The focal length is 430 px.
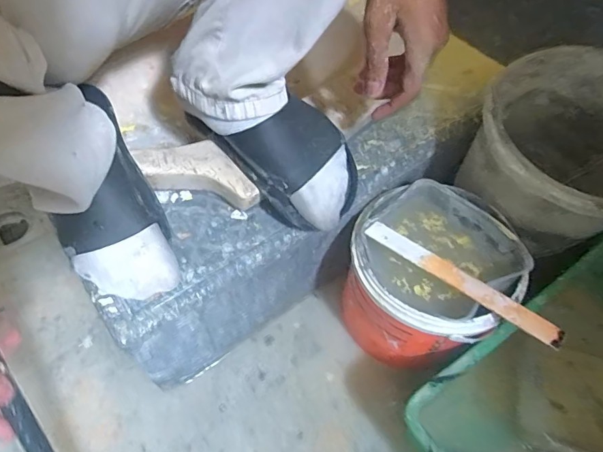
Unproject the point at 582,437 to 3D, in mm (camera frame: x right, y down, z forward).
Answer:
(335, 254, 552)

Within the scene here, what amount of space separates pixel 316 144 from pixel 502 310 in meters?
0.248

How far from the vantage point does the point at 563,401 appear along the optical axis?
580mm

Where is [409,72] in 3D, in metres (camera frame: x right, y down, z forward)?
(0.096, -0.138, 0.400)

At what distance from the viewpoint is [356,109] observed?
0.529m

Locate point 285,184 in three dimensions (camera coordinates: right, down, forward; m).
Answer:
(-0.017, -0.041, 0.426)

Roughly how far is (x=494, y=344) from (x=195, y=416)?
38.5 cm

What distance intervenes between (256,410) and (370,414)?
0.152 m

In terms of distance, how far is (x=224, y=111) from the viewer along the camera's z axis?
419mm

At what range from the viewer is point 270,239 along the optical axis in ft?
1.594

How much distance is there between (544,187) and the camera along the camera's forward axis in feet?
1.482

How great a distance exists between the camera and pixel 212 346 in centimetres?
56.0

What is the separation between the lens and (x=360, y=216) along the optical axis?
21.07 inches

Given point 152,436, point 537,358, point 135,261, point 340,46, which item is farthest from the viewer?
point 340,46

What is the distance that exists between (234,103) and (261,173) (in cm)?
7.4

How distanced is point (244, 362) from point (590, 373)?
1.516 feet

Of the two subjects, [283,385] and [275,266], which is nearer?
[275,266]

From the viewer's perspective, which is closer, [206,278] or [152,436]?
[206,278]

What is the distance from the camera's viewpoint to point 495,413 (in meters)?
0.574

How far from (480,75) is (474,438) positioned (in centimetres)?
48.7

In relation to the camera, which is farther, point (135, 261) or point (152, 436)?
point (152, 436)

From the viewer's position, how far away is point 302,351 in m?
0.620

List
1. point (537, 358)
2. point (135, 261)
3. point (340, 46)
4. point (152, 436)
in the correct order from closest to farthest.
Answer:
point (135, 261) → point (152, 436) → point (537, 358) → point (340, 46)
